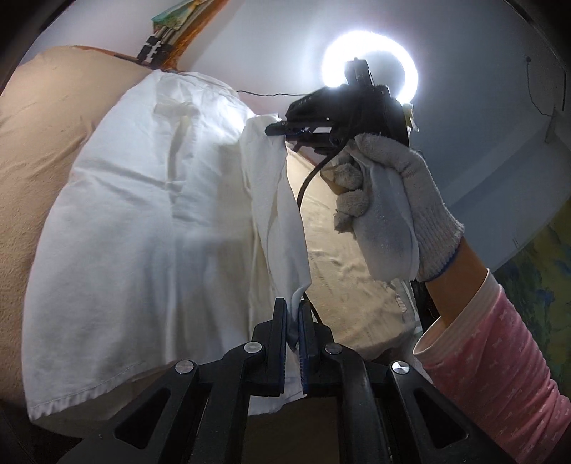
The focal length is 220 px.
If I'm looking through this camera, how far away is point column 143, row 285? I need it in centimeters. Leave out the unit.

12

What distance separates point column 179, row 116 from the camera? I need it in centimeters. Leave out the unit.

24

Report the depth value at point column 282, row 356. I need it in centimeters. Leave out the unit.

8

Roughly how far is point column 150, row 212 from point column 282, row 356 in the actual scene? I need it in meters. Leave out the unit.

0.15

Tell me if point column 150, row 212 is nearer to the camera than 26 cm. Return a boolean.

True

